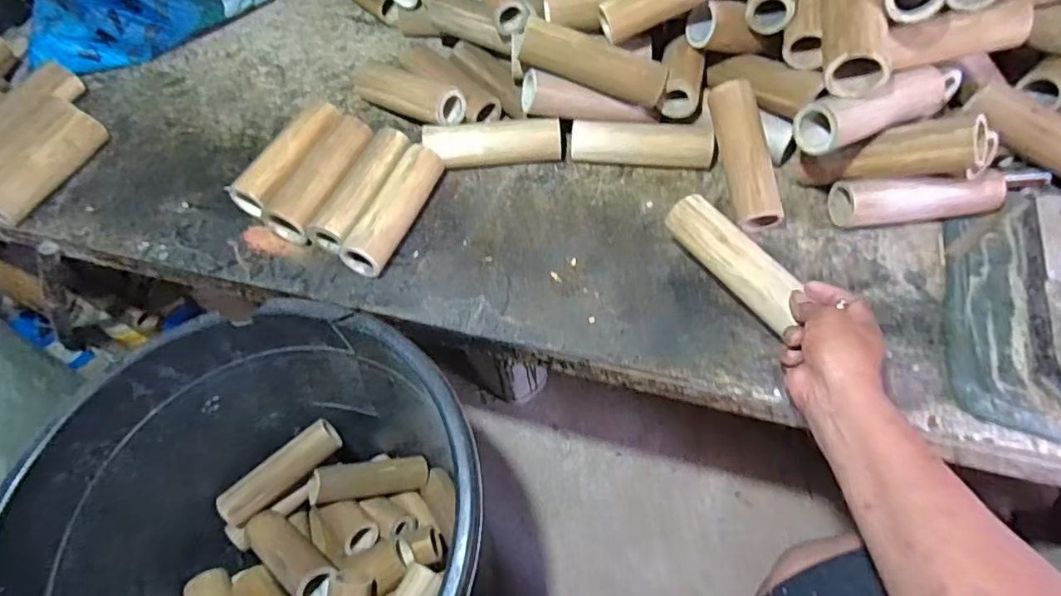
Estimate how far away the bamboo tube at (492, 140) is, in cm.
76.1
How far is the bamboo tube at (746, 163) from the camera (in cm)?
68.2
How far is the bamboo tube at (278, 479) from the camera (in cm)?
82.5
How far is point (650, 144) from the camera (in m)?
0.724
